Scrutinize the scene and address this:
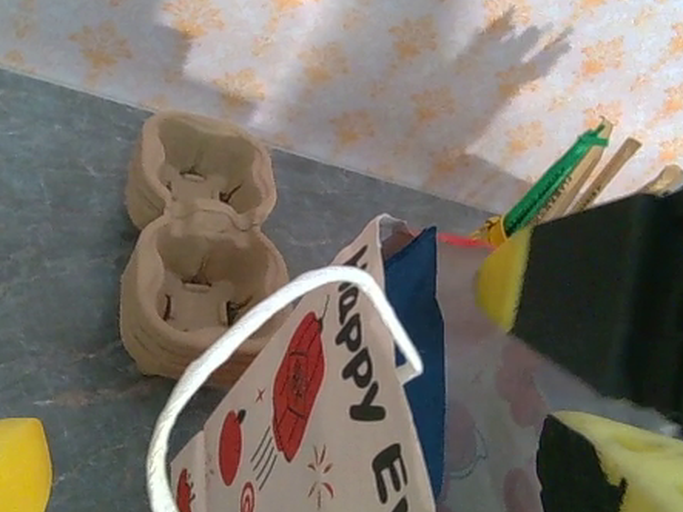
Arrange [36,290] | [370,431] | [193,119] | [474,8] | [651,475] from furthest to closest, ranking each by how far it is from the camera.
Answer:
[474,8]
[193,119]
[36,290]
[370,431]
[651,475]

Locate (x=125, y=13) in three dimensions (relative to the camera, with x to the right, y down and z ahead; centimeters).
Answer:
(-19.9, -22.4, 53.1)

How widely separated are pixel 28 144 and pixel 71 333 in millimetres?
183

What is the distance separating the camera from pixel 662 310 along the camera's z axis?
177 millimetres

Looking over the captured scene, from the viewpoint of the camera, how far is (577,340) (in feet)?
0.600

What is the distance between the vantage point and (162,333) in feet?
1.158

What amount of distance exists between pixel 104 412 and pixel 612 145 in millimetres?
698

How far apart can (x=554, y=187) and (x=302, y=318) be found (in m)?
0.411

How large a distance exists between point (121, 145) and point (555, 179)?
400 mm

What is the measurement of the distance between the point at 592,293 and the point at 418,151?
583 millimetres

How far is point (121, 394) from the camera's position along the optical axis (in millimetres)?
404

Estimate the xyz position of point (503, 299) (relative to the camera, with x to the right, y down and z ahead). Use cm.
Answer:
(5.2, 1.4, 20.3)

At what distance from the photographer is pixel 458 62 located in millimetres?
653

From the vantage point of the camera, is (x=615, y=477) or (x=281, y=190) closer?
(x=615, y=477)

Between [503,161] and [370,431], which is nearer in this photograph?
[370,431]

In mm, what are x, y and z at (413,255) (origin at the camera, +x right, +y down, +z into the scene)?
(26, -1, 226)

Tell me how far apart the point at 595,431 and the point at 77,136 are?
524mm

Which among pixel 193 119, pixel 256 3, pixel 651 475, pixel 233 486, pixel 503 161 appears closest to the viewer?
pixel 651 475

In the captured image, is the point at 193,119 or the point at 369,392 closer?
the point at 369,392

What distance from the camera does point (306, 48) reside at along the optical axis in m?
0.601

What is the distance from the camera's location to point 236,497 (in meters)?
0.248

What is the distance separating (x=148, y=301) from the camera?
0.358m

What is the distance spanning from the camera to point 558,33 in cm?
64.8
